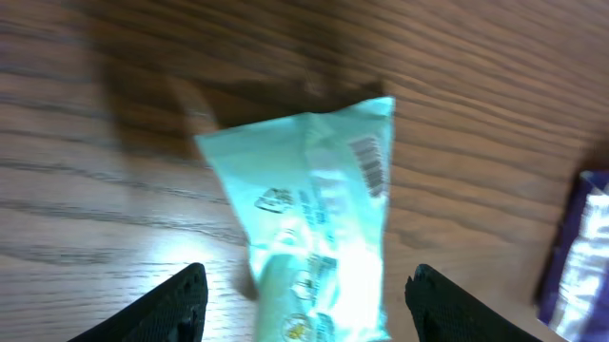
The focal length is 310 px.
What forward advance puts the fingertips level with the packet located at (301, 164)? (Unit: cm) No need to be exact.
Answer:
4
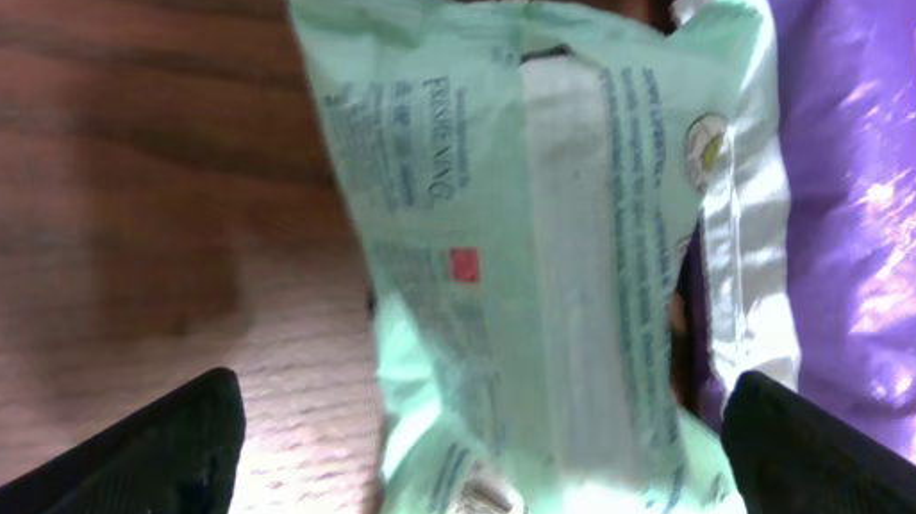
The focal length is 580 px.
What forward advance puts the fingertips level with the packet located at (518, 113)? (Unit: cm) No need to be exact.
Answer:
1
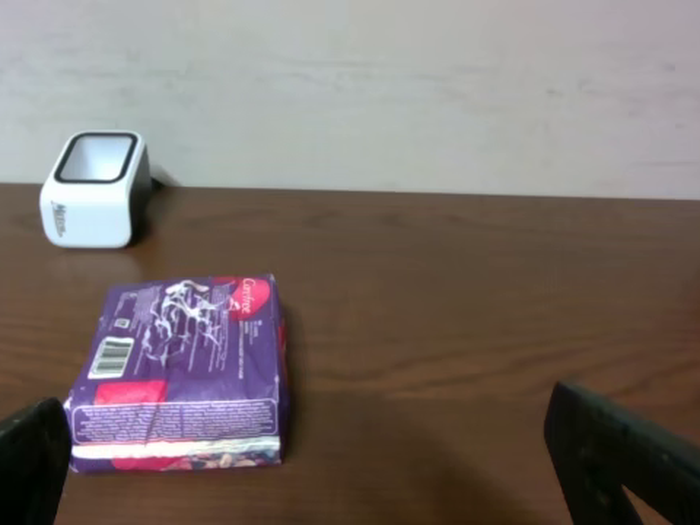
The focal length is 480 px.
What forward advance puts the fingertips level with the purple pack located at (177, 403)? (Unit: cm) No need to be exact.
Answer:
12
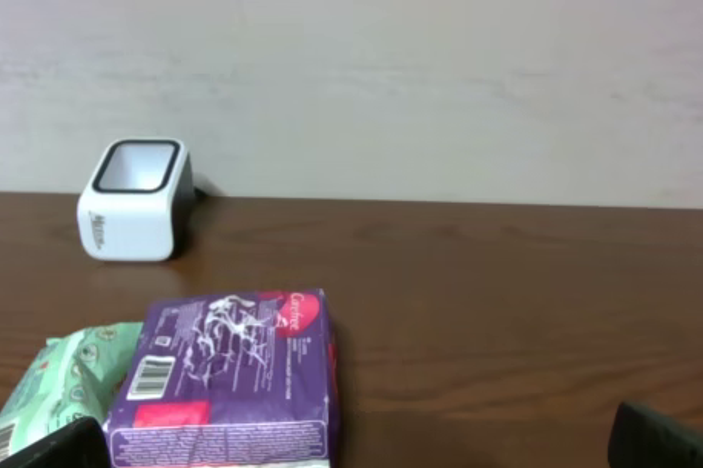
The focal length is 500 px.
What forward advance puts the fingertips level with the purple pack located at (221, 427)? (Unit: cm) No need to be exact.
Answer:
12
